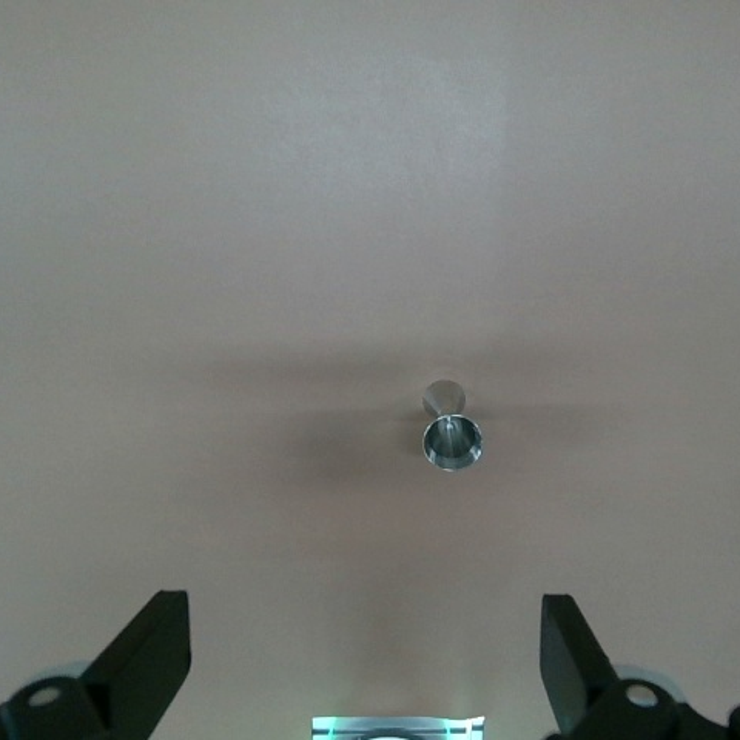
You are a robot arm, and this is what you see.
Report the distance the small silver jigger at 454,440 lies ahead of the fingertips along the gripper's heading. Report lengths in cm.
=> About 35 cm along the axis.
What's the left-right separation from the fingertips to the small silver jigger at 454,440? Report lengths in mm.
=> About 51 mm to the right.
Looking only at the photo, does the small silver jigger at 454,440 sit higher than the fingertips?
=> Yes.
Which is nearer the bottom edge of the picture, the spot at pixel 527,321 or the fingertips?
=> The fingertips are closer to the bottom edge than the spot at pixel 527,321.
